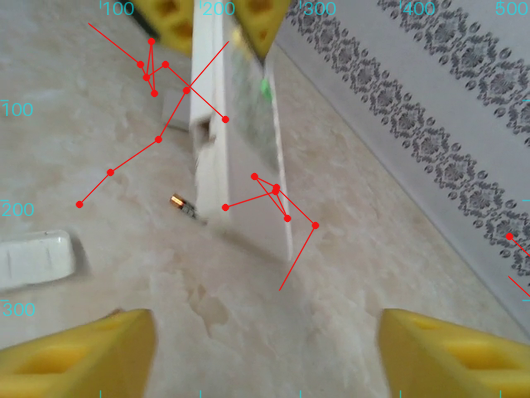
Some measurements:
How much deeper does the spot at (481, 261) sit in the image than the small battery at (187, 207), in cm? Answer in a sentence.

Depth-wise, the spot at (481, 261) exceeds the small battery at (187, 207) by 21.9 centimetres.

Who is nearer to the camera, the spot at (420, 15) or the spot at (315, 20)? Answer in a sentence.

Between the spot at (315, 20) and the spot at (420, 15), the nearer to the camera turns out to be the spot at (420, 15).

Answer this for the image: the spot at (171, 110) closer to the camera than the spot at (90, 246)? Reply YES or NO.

NO

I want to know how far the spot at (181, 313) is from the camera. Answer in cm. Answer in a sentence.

Seen from the camera, the spot at (181, 313) lies at a depth of 26.5 centimetres.

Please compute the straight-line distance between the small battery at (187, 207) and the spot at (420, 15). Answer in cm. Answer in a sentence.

The distance from the small battery at (187, 207) to the spot at (420, 15) is 49.8 centimetres.

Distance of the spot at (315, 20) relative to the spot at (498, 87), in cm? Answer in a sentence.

The segment joining the spot at (498, 87) and the spot at (315, 20) has a length of 36.2 centimetres.

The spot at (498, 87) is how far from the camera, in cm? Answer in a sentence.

The distance between the lens and the spot at (498, 87) is 48.0 centimetres.

